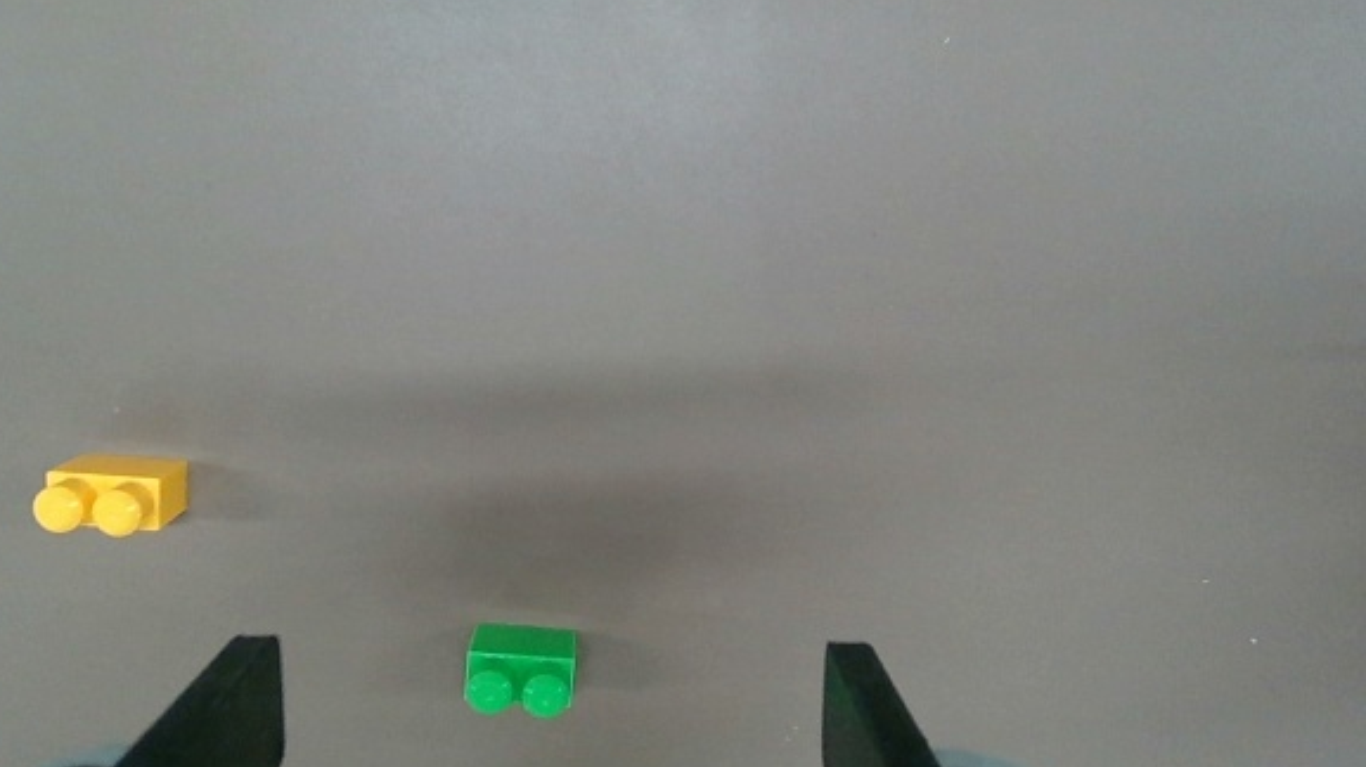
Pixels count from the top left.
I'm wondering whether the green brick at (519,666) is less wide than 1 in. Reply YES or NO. NO
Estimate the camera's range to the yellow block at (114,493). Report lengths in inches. About 19.5 in from the camera.
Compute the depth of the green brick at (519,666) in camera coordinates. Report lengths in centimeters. Looks like 52.9 cm.
